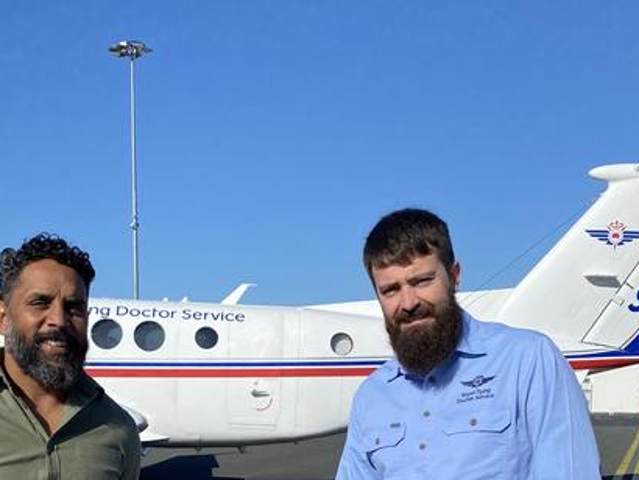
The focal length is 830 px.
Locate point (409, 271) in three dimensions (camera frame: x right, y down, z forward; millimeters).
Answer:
(257, 94, 2433)

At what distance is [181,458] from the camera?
57.5ft

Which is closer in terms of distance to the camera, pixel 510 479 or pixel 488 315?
pixel 510 479

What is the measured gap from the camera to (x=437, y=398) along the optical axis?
2381mm

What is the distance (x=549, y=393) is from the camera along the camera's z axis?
226 cm

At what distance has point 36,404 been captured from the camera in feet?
7.57

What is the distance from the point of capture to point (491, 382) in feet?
7.58

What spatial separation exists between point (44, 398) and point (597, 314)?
10.3 m

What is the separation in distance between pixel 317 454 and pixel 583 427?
17.6 meters

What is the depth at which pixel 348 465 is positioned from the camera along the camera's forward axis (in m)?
2.63

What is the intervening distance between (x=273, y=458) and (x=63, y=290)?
16524mm

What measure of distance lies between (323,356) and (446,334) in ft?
28.7

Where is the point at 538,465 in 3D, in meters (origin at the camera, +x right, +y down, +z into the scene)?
(0.57, 0.59, 2.22)

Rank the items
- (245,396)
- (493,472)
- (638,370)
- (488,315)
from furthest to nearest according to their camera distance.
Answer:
(638,370)
(488,315)
(245,396)
(493,472)

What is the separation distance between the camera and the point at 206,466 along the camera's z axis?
15874 millimetres

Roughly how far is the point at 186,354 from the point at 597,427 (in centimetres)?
2404

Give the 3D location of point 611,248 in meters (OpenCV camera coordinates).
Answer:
(3.91, 0.13, 11.56)

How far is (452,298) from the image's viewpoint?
2.44 meters

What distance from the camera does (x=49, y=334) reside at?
2297 millimetres

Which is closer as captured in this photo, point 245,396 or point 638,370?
point 245,396

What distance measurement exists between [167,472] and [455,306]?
13289mm

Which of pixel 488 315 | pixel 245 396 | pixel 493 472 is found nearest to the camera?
pixel 493 472
